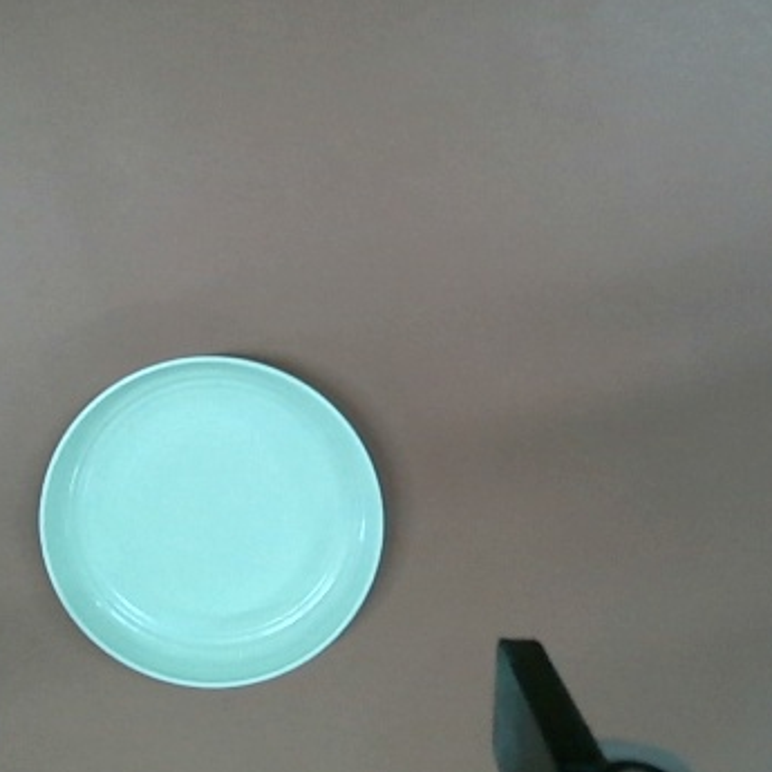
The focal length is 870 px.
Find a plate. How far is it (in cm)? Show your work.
Position in the image: (209, 509)
Edges: (41, 521), (381, 521)
Size in pixels = 381 - 41 = 340 px
Physical size: about 19.8 cm
Depth = focal length * physical size / size in pixels = 870 * 19.8 / 340 = 50.7 cm
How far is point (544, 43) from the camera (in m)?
0.49
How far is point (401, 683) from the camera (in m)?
0.54
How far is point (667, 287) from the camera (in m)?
0.51
